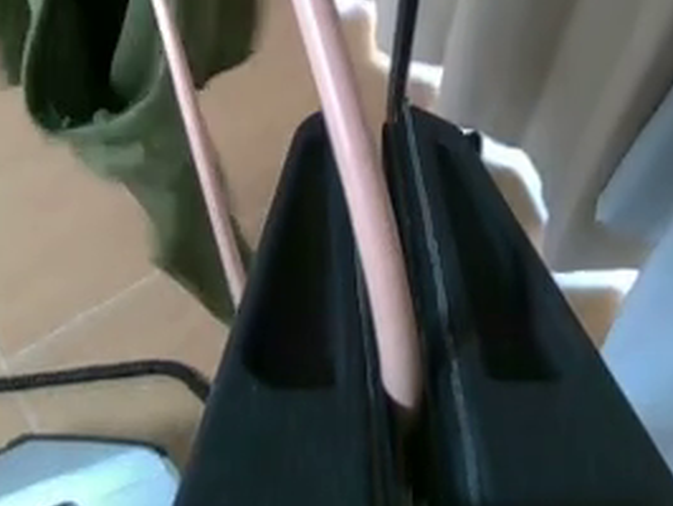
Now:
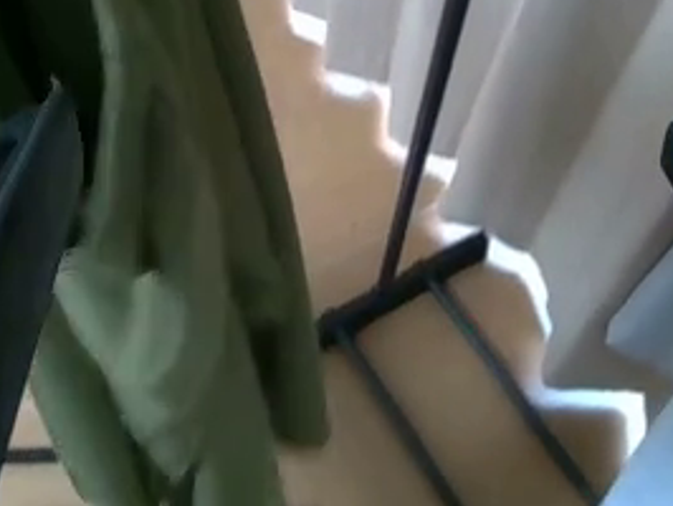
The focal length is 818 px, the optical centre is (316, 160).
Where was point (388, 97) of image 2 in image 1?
[374, 9]
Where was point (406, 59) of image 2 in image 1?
out of view
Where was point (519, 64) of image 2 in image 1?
out of view
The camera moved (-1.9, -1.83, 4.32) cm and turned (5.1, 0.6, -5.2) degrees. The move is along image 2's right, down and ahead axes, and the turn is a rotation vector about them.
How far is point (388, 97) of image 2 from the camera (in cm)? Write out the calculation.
Same point in image 1: (374, 9)
Lens distortion: small
With the camera's turn undone = (374, 9) rotated by (-5.1, -0.6, 5.2) degrees = (375, 89)
Parallax in x = 375 - 388 = -13 px
Pixels from centre = 375 - 316 = 59 px
Depth = (focal length * move right - pixels from centre * move ahead) / parallax = (818 * (-1.9) - 59 * 4.32) / (-13) = (-1554.2 - 254.88) / (-13) = -1809.08 / (-13) = 139.2 cm
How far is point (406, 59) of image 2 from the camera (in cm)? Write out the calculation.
Same point in image 1: out of view, so can't triangulate
Depth ≈ 124.9 cm
